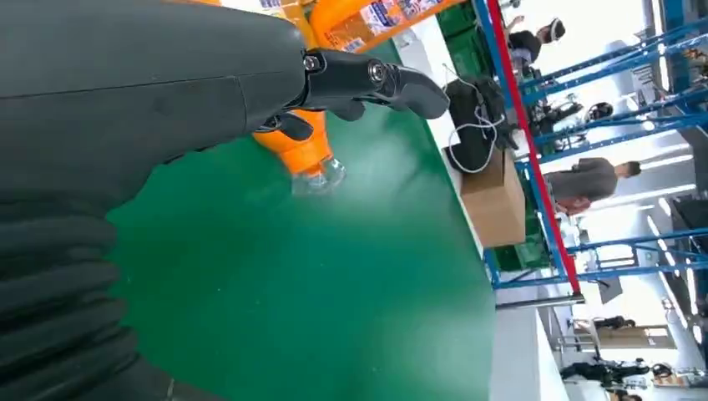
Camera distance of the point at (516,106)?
Approx. 222.0 cm.
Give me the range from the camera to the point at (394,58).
Approx. 77.5 cm.
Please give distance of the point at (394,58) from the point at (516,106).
Approx. 172.6 cm.
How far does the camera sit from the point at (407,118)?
Approx. 76.3 cm.
